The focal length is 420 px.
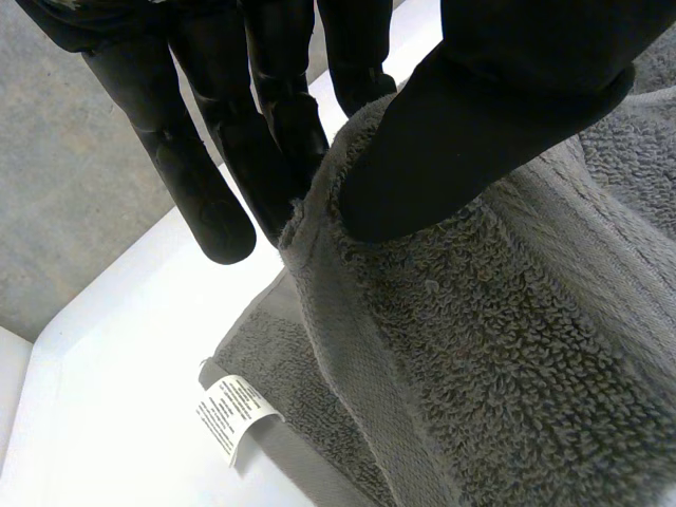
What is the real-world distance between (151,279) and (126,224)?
0.178 m

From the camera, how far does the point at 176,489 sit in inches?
9.41

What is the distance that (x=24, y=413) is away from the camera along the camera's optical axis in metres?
0.434

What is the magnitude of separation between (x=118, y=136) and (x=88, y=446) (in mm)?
413

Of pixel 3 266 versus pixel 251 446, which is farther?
pixel 3 266

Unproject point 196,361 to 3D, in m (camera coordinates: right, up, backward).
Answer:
(-0.108, -0.079, -0.313)

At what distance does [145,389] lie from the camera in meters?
0.329

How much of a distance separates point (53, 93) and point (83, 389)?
0.375 m

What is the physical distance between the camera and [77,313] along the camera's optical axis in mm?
549

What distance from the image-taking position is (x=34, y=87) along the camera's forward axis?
1.663 ft

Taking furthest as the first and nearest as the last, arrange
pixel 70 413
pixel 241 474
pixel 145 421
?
pixel 70 413
pixel 145 421
pixel 241 474

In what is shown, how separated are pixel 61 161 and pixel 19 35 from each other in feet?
0.482

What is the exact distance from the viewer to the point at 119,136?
56.9 cm

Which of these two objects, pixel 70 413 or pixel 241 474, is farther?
pixel 70 413

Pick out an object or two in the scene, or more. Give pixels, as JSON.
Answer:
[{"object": "white care label", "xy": [231, 414]}]

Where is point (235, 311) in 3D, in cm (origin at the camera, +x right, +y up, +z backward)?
(-8.3, -4.3, -33.1)

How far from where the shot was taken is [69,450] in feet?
1.102

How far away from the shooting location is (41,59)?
502 mm
